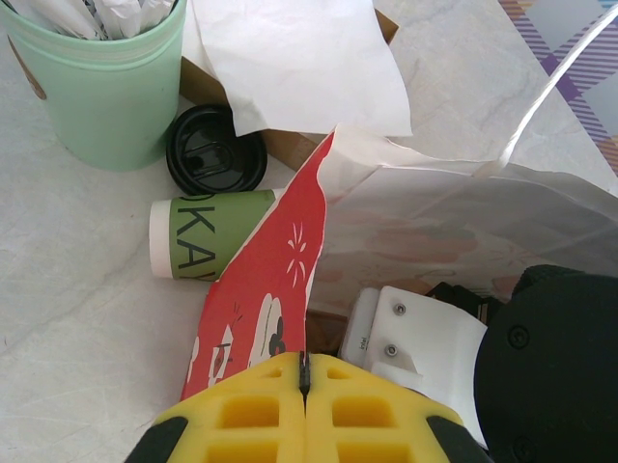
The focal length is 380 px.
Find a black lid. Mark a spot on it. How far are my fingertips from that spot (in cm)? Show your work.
Where the fingertips would meet: at (306, 376), depth ~ 9.3 cm
Black lid: at (210, 159), depth ~ 34.9 cm
Ahead = object depth - fingertip depth = 34.9 - 9.3 = 25.6 cm
Right of the fingertips ~ -8.6 cm
Down from the fingertips ~ -10.3 cm
Distance = sqrt(ahead**2 + right**2 + down**2) = sqrt(25.6**2 + (-8.6)**2 + (-10.3)**2) = 28.9 cm
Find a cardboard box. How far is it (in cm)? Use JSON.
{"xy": [291, 147], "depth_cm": 36.5}
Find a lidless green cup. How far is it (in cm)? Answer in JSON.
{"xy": [198, 231], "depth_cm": 27.7}
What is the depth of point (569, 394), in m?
0.093
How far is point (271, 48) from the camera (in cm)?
38.2
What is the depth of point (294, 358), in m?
0.086
